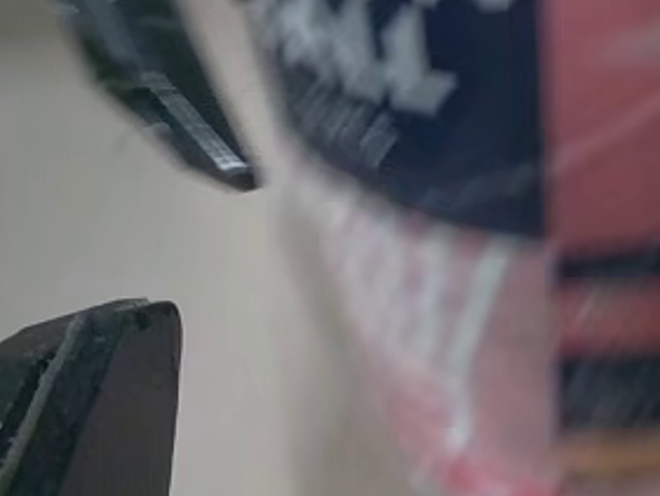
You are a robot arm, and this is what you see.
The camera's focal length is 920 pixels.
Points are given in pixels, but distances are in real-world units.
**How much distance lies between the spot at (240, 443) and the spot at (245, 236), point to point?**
roughly 43 mm

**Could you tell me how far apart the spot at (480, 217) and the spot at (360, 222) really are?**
Around 14 mm.

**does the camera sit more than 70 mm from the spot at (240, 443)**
Yes.

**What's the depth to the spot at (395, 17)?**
The spot at (395, 17) sits about 73 mm away.

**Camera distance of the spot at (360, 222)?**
Around 94 mm.

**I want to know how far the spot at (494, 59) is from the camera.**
Roughly 73 mm.

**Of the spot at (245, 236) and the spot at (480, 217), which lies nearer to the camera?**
The spot at (480, 217) is nearer the lens.

